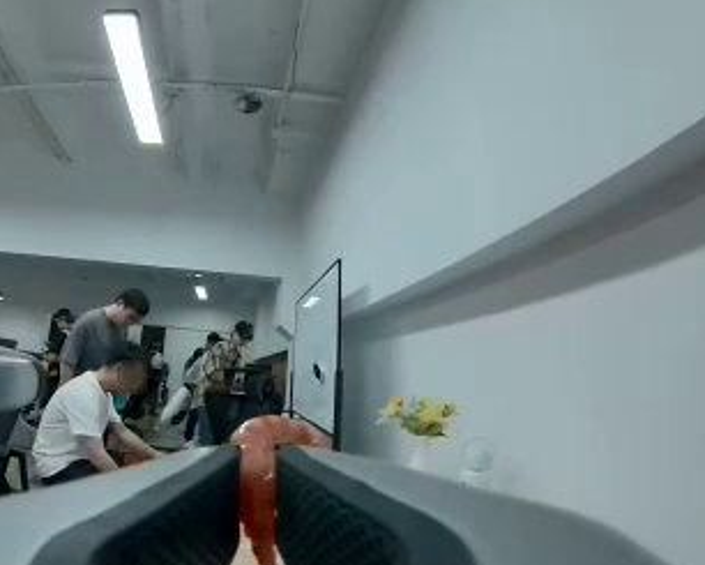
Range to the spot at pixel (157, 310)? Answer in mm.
5008 millimeters
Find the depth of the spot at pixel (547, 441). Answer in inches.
35 inches
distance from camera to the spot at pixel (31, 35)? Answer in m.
1.61 meters
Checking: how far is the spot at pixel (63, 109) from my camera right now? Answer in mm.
2447 millimeters
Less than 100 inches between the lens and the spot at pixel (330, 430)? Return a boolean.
True
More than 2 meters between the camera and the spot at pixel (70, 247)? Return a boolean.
True
